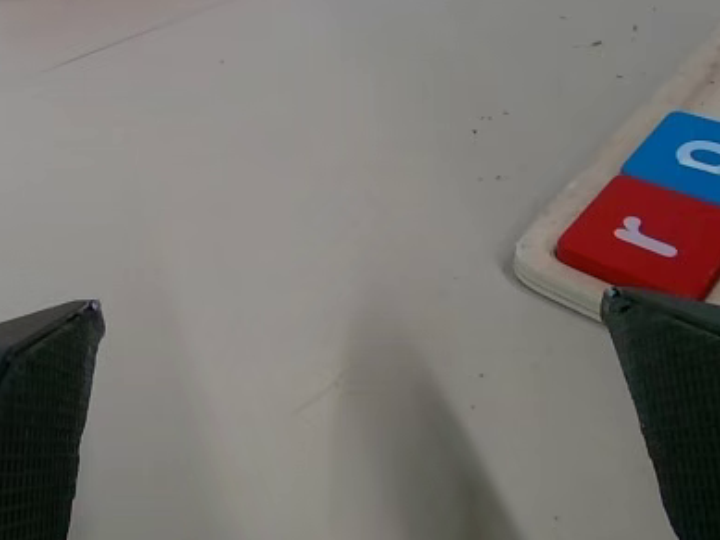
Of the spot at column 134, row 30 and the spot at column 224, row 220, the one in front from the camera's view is the spot at column 224, row 220.
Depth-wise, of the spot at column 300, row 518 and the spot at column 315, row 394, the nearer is the spot at column 300, row 518.
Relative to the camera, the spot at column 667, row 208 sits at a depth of 177 millimetres.
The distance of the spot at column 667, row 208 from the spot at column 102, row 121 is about 187 millimetres.
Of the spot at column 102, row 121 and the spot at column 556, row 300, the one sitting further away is the spot at column 102, row 121.
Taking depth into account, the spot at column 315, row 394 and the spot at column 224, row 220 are 69 millimetres apart.
